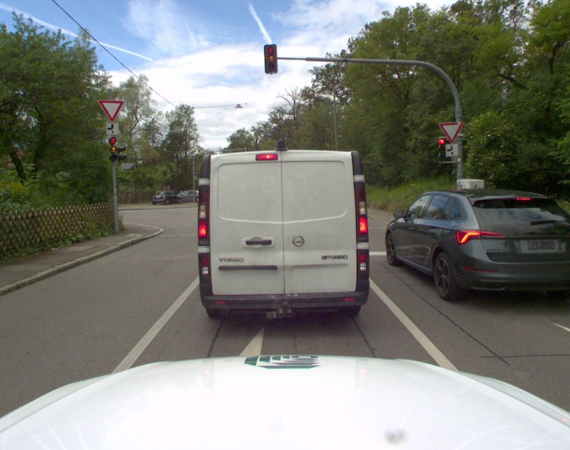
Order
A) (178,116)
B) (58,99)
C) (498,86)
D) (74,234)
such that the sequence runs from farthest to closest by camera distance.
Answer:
(178,116), (498,86), (58,99), (74,234)

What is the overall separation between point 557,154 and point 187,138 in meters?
57.1

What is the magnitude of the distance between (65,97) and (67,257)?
25.3 feet

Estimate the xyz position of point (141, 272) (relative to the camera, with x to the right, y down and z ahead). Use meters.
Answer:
(-2.70, 0.85, 8.45)

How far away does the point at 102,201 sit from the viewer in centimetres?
1580

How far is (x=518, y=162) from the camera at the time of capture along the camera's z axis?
18657mm

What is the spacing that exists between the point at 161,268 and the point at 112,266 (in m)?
1.50

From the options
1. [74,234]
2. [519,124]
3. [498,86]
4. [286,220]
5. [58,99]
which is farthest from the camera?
[498,86]

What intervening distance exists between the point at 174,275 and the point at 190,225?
1143cm

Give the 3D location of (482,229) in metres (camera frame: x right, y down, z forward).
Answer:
(2.38, 0.03, 5.55)

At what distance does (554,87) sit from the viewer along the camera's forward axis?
18.2 meters

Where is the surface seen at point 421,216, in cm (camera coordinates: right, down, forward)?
(216, -15, 729)

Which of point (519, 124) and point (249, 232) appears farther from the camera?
point (519, 124)

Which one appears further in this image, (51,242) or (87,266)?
(51,242)

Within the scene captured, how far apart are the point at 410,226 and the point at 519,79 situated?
64.7ft

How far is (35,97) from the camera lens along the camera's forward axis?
45.2 feet

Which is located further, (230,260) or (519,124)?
(519,124)

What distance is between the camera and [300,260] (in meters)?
4.77

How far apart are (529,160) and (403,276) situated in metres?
13.5

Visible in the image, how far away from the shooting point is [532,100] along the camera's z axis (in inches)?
714

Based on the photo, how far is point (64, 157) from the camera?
14.9m

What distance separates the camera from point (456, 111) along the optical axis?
2183cm

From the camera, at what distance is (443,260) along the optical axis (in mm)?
6129
